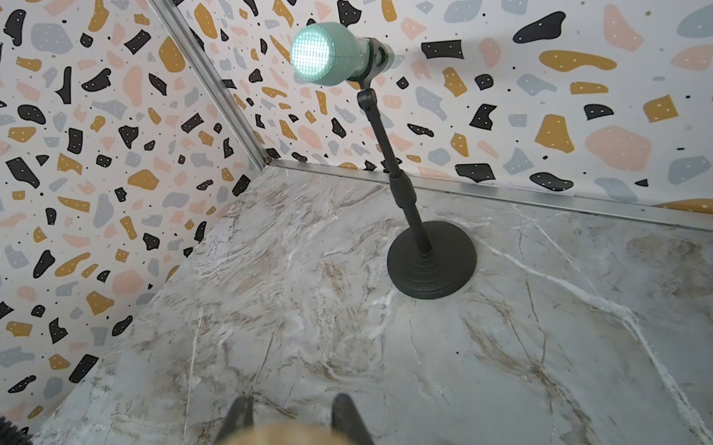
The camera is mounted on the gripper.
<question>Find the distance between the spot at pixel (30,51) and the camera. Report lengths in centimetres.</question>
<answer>Somewhere near 54.2 cm.</answer>
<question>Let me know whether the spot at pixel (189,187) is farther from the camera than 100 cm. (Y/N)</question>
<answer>N.</answer>
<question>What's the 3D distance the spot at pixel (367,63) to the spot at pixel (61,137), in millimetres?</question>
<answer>Roughly 608 mm in a straight line.</answer>
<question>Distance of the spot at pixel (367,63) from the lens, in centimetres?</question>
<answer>That's 34.9 cm.</answer>
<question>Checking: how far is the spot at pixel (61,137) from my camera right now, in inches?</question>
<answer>That's 23.6 in.</answer>
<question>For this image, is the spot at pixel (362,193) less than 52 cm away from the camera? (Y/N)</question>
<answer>N.</answer>
